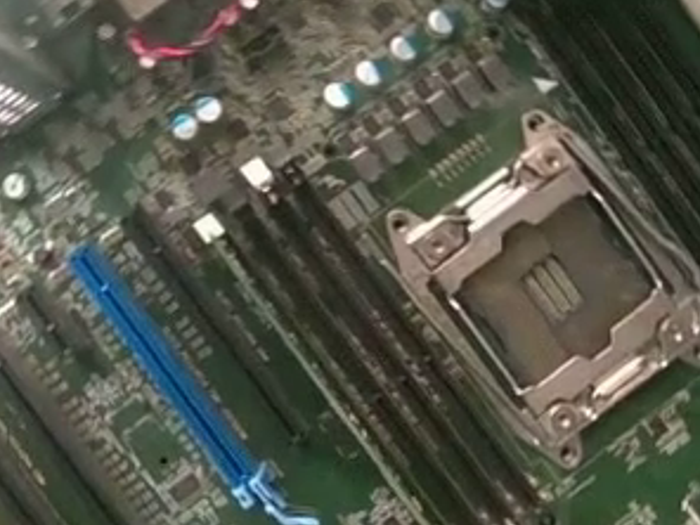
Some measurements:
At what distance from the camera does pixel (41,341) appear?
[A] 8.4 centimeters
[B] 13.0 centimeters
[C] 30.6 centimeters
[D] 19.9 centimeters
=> C
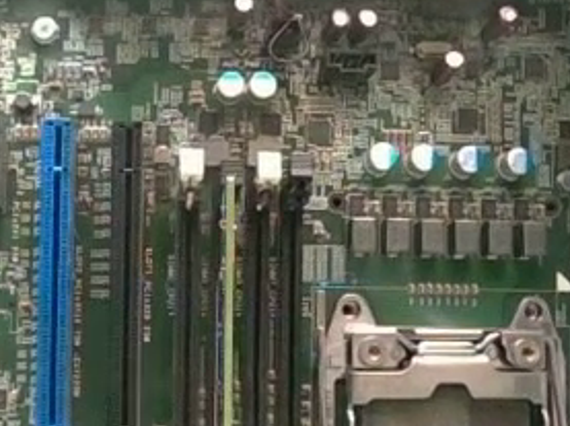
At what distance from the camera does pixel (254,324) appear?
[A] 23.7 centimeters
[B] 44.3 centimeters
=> A
